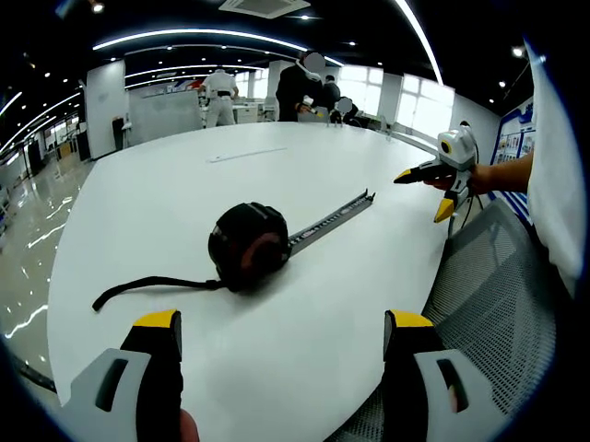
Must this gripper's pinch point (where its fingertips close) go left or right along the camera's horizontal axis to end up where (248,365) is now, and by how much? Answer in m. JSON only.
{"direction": "left", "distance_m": 0.044}

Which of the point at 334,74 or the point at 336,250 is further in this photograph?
the point at 334,74

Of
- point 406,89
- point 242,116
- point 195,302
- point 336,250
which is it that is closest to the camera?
point 195,302

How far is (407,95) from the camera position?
3807mm

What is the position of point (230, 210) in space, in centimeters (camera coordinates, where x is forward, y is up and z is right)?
(18.3, 1.4, -5.8)

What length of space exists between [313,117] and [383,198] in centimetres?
133.3

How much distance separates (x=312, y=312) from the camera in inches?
7.91

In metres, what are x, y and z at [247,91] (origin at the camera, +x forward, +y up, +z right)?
(5.741, 4.826, -1.579)

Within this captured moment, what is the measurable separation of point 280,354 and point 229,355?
5.0 centimetres

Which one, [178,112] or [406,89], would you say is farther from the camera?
[406,89]

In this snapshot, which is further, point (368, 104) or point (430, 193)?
point (368, 104)

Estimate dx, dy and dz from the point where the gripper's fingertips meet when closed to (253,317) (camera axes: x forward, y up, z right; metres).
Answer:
(0.070, -0.038, -0.043)

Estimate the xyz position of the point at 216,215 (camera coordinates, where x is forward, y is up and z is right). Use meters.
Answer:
(0.320, 0.015, -0.130)

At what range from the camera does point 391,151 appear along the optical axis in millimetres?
1008

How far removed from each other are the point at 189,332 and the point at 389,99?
6.170 m

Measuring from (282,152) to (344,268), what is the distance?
51.9 centimetres

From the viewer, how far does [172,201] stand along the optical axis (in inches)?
13.50

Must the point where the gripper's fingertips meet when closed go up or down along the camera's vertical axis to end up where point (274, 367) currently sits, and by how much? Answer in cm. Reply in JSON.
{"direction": "down", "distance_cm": 7.7}

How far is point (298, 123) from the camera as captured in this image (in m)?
1.349

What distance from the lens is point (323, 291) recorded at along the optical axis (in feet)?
0.738

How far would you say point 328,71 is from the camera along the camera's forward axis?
16.139 feet

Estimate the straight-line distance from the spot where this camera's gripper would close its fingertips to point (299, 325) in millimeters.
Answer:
86

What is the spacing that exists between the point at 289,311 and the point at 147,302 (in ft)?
0.554

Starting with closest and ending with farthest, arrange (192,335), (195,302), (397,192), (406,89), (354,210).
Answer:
(192,335) → (195,302) → (354,210) → (397,192) → (406,89)

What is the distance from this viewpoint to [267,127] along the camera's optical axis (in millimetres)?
1097

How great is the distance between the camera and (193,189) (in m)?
0.387

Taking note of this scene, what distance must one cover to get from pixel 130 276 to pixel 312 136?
99.4 centimetres
